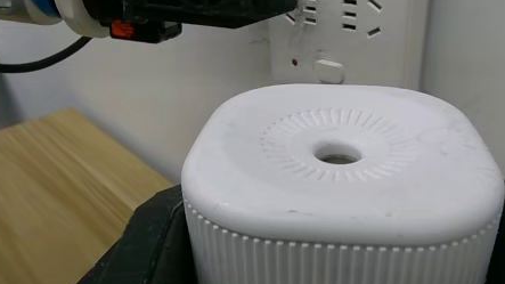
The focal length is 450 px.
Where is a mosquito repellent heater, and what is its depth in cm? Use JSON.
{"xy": [340, 212], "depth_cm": 6.5}
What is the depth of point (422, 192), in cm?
7.0
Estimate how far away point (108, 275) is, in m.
0.064
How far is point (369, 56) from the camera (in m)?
0.238
